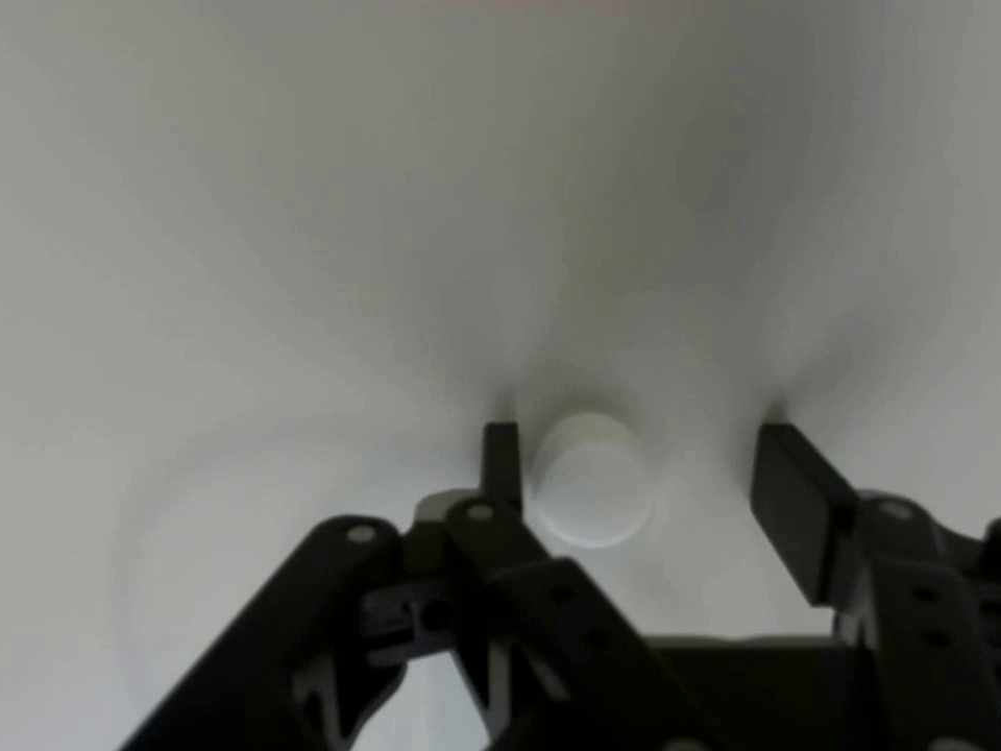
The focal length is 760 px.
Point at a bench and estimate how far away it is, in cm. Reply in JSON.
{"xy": [37, 312], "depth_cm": 16.3}
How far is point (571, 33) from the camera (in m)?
0.141
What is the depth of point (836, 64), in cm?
14.1
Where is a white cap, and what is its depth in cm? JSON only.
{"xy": [593, 489], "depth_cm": 16.5}
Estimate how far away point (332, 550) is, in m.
0.112
